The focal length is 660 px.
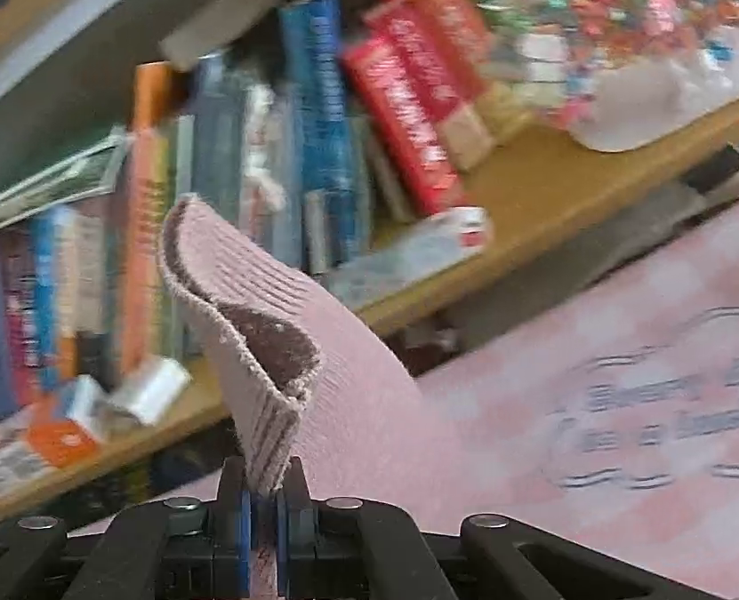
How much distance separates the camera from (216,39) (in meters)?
0.440

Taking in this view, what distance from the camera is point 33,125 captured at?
22.38 inches

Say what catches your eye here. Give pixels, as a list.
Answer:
- ribbed pink cuff (252, 337)

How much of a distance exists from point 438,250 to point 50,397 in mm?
337

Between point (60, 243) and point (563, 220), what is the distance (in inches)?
13.79

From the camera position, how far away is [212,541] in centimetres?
9.1

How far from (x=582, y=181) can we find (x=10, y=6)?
36.1 centimetres

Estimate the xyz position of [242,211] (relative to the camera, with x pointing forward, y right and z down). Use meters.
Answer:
(0.455, -0.088, -0.062)

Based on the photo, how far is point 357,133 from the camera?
0.436 metres

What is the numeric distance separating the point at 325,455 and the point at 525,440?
0.725ft

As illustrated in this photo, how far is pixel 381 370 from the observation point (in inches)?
6.87

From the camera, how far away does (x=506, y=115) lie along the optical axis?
497 millimetres

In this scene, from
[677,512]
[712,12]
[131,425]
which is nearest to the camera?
[677,512]

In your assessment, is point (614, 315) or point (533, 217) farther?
point (533, 217)

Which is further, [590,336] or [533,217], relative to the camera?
[533,217]

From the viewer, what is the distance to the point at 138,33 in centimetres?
53.7

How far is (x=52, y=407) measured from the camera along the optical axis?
490 mm

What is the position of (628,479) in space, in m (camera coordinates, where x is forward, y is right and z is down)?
(0.298, 0.128, 0.085)
